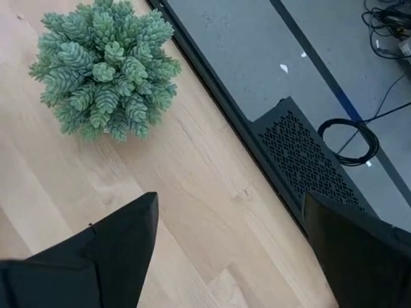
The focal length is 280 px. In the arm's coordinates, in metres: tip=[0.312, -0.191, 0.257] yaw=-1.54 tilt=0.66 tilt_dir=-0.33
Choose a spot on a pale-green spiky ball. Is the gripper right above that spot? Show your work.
Pale-green spiky ball: at (104, 68)
Spot straight below the gripper: (157, 218)
Error right in the image ~ -0.067 m
Error up in the image ~ 0.124 m
Image right, in the arm's axes = (cos(yaw), sin(yaw)) = (cos(-1.54), sin(-1.54)) = (0.031, -1.000)
Image up, in the arm's axes = (-sin(yaw), cos(yaw)) = (1.000, 0.031)
Move = error right * image right + error up * image up = -0.067 * (0.031, -1.000) + 0.124 * (1.000, 0.031) = (0.122, 0.071) m
Target = tip + move = (0.312, -0.191) + (0.122, 0.071) = (0.434, -0.120) m
Distance to move = sqrt(0.122**2 + 0.071**2) = 0.141 m
Lined up (within 0.02 m)? 0.141 >= 0.02, so no
